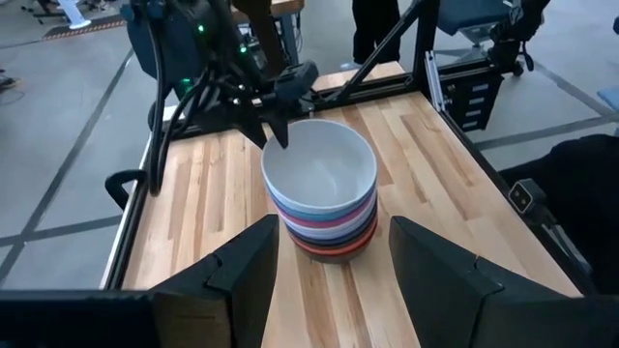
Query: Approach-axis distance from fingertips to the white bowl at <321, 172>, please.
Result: 34.1 cm
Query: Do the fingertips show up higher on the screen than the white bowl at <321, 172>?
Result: no
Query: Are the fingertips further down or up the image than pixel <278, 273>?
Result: up
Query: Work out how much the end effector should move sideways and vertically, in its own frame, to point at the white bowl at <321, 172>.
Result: right by 0.3 cm, then down by 9.7 cm
